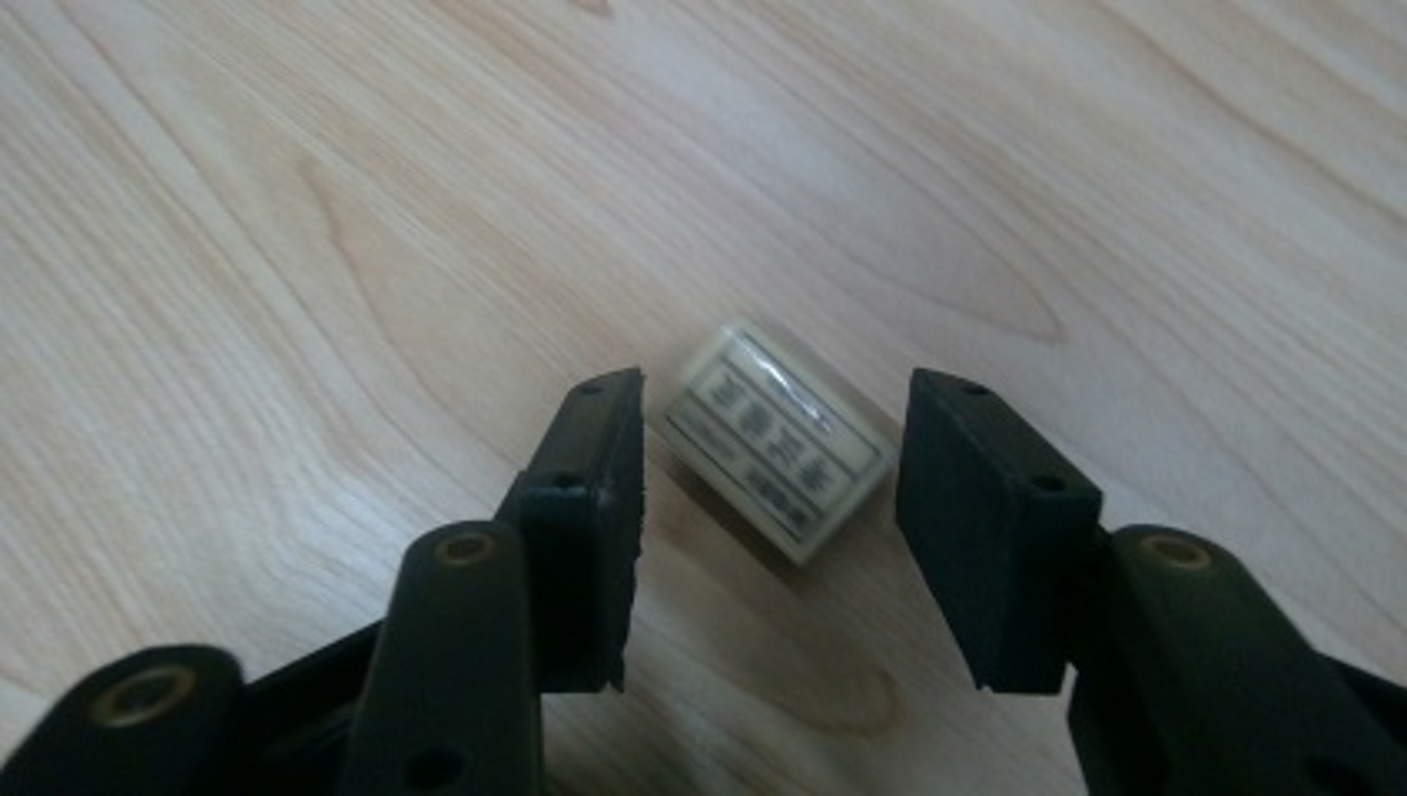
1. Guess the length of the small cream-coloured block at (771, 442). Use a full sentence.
The estimate for the length of the small cream-coloured block at (771, 442) is 3.5 cm.
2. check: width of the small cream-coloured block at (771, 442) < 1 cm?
No.
